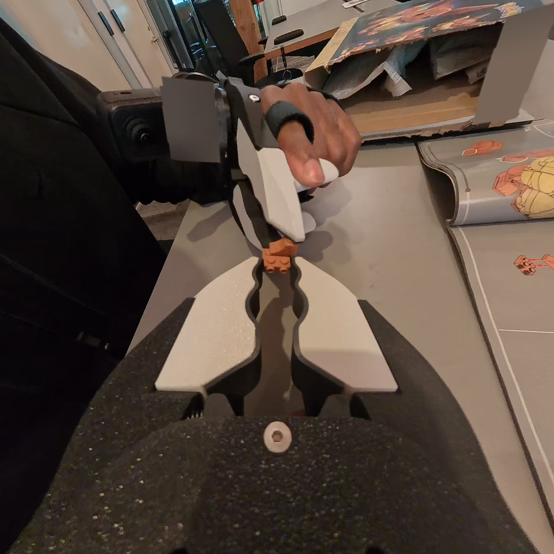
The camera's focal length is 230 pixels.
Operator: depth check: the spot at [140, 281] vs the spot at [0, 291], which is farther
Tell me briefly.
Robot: Probably the spot at [140, 281].
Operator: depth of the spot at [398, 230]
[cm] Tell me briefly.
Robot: Depth: 21.8cm.
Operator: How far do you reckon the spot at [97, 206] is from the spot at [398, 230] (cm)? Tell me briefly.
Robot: Approximately 30.8cm.
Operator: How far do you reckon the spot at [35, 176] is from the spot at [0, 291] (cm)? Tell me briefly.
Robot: Close to 10.5cm.
